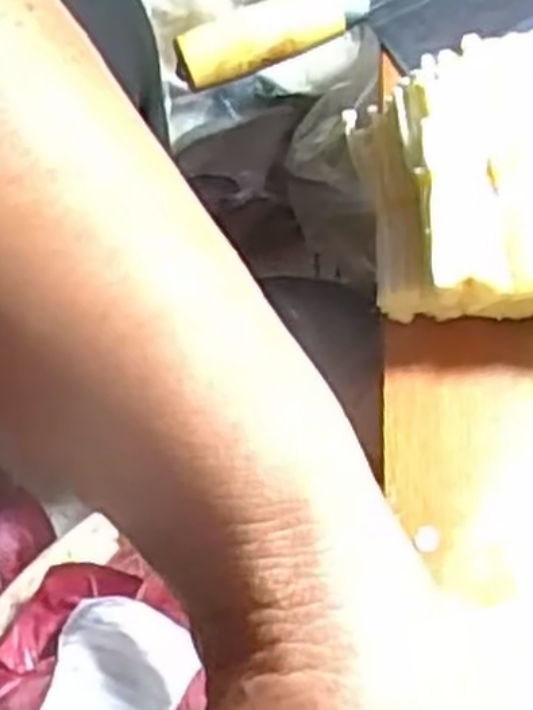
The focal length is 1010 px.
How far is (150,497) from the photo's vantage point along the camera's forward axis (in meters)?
0.199

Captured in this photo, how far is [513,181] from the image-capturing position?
1.346ft

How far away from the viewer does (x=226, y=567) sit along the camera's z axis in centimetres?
19.2

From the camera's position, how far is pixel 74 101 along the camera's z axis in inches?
7.67

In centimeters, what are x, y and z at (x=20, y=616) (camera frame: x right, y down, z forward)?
(-11.4, 12.0, 47.6)

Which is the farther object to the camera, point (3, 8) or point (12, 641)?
point (12, 641)

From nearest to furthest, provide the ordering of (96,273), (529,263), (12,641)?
(96,273), (529,263), (12,641)

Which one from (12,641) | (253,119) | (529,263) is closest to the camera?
(529,263)

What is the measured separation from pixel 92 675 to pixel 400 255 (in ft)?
0.774

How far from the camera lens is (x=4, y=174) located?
0.601ft

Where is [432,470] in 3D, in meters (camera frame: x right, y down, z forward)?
(0.067, 0.047, 0.412)

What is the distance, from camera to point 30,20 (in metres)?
0.194

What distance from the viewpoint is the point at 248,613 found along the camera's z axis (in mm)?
192

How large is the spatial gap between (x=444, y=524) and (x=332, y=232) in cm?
34.5

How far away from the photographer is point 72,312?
0.187m

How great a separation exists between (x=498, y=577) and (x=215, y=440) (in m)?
0.238

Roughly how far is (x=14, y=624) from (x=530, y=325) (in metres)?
0.270

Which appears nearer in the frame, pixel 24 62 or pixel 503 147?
pixel 24 62

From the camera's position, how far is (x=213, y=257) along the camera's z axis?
0.204 m

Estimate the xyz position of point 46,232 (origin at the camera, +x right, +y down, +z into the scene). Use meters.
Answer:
(-0.041, -0.023, 0.186)

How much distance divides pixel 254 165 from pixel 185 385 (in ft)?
1.651

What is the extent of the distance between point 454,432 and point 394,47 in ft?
0.683

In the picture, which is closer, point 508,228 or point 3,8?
point 3,8
